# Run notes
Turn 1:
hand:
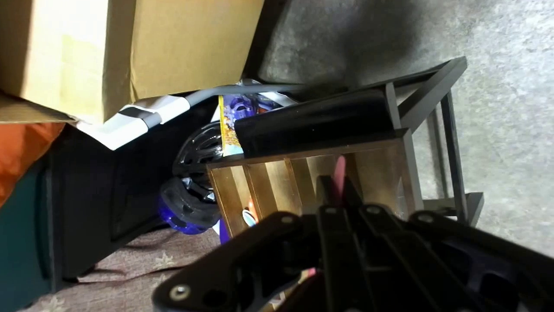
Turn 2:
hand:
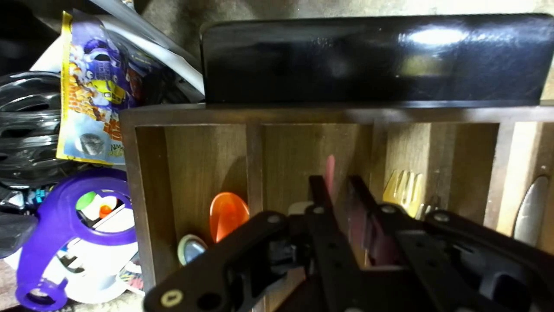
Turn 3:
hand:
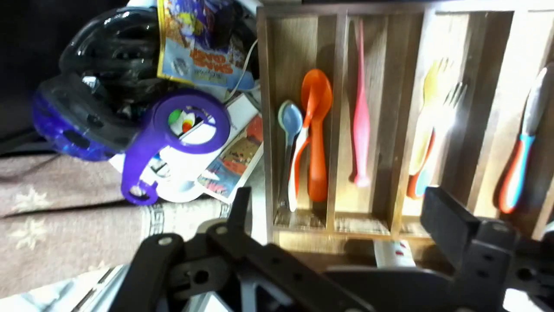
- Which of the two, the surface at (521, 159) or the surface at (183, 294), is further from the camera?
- Comparing the surface at (183, 294) and the surface at (521, 159), the more distant object is the surface at (521, 159).
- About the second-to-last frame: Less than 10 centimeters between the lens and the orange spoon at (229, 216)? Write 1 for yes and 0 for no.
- 0
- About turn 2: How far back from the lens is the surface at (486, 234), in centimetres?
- The surface at (486, 234) appears at a camera distance of 11.0 centimeters.
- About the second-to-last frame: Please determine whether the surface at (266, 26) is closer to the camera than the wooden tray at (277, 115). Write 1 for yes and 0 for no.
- 0
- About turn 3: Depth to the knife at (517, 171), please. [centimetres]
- The knife at (517, 171) appears at a camera distance of 33.5 centimeters.
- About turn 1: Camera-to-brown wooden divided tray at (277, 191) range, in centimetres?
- The z-distance from the camera to the brown wooden divided tray at (277, 191) is 47.8 centimeters.
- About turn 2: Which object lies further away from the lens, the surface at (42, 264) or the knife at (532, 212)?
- Between the surface at (42, 264) and the knife at (532, 212), the greater distance from the camera belongs to the surface at (42, 264).
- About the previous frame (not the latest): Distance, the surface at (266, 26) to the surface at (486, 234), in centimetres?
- The surface at (486, 234) lies at a distance from the surface at (266, 26) of about 16.6 centimeters.
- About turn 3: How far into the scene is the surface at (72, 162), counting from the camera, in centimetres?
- The camera depth at the surface at (72, 162) is 90.1 centimeters.
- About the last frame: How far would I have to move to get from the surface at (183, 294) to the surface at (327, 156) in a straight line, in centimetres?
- The distance separating the surface at (183, 294) and the surface at (327, 156) is roughly 26.0 centimeters.
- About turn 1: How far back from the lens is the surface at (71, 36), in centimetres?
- Measured from the camera, the surface at (71, 36) is 39.7 centimeters away.
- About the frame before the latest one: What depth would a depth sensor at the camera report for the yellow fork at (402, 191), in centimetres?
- The yellow fork at (402, 191) sits 22.2 centimeters from the camera.
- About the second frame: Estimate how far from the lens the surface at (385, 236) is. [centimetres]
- Along the camera's viewing axis, the surface at (385, 236) is 11.5 centimeters out.
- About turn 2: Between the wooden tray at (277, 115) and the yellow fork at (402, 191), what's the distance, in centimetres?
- Taking depth into account, the wooden tray at (277, 115) and the yellow fork at (402, 191) are 11.1 centimeters apart.
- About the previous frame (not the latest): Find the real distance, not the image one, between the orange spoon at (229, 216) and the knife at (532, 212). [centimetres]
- A string stretched from the orange spoon at (229, 216) to the knife at (532, 212) would measure 21.6 centimeters.
